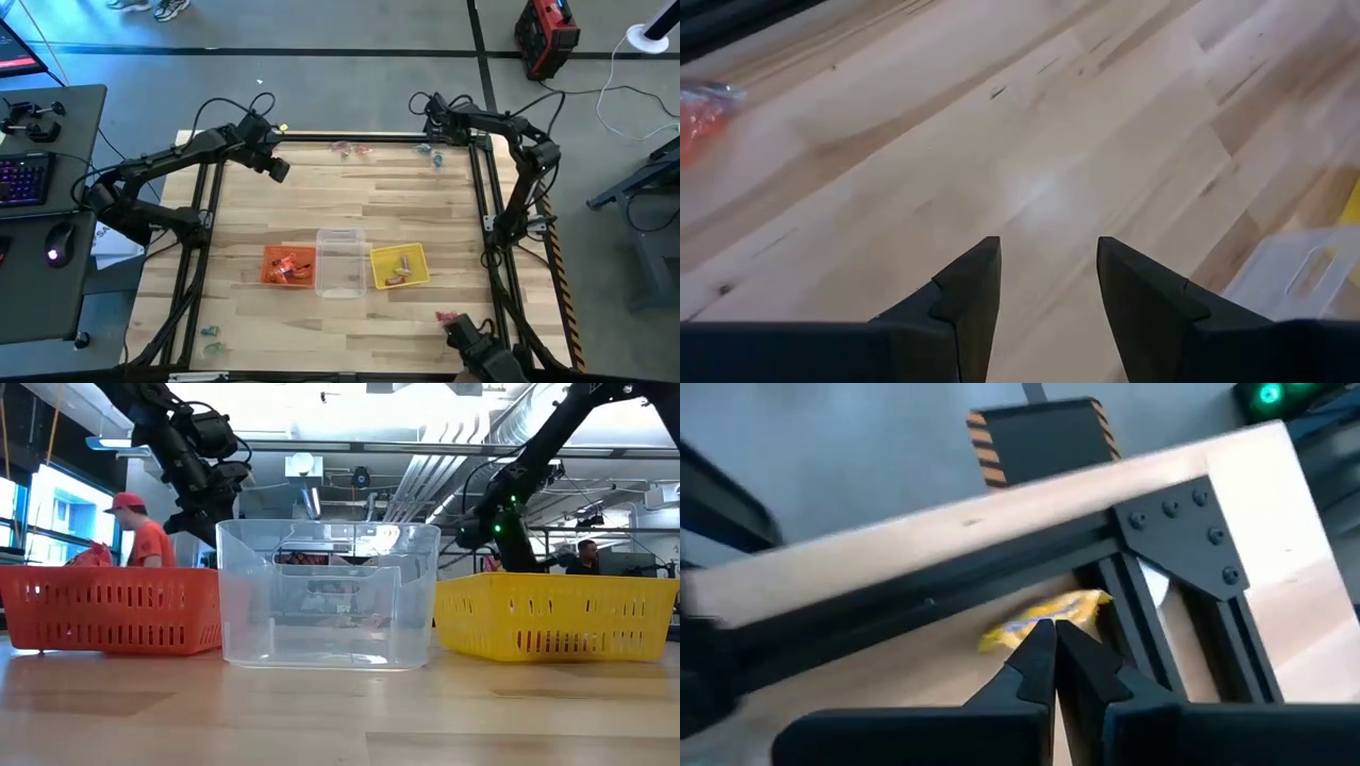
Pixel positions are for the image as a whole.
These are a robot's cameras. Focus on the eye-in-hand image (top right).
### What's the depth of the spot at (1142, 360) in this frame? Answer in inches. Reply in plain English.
The distance from the camera to the spot at (1142, 360) is 3.0 inches.

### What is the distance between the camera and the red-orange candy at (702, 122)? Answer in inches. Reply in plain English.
The camera is separated from the red-orange candy at (702, 122) by 7.3 inches.

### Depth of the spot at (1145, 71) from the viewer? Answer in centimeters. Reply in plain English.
Along the camera's viewing axis, the spot at (1145, 71) is 29.5 centimeters out.

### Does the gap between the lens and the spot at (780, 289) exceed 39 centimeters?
No

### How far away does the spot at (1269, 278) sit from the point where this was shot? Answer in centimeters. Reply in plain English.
The range from the camera to the spot at (1269, 278) is 29.0 centimeters.

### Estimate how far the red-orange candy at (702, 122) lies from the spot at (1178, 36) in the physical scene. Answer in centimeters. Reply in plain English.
The actual distance between the spot at (1178, 36) and the red-orange candy at (702, 122) is close to 35.7 centimeters.

